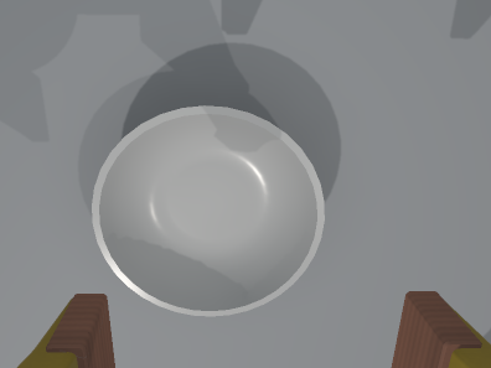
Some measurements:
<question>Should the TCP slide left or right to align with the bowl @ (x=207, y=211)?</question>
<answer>left</answer>
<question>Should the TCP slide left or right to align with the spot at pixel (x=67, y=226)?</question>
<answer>left</answer>
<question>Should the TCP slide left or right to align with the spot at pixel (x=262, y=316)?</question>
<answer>right</answer>
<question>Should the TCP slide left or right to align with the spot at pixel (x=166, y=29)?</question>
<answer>left</answer>
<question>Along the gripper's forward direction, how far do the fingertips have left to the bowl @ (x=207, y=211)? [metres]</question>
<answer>0.091 m</answer>
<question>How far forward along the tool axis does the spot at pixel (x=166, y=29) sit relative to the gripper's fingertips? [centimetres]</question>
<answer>9.3 cm</answer>
